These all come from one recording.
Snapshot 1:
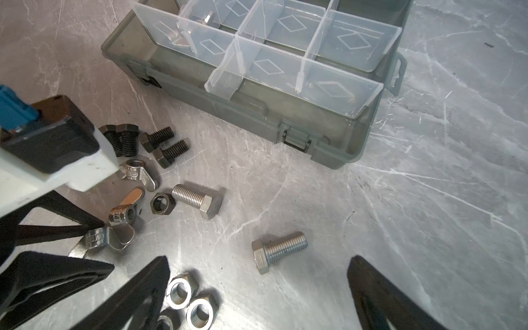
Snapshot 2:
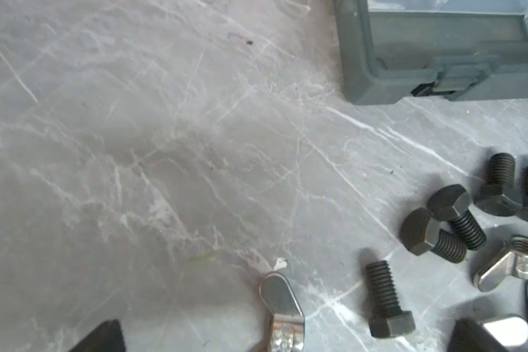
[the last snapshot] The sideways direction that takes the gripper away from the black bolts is left.
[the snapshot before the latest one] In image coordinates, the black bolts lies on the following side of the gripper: left.
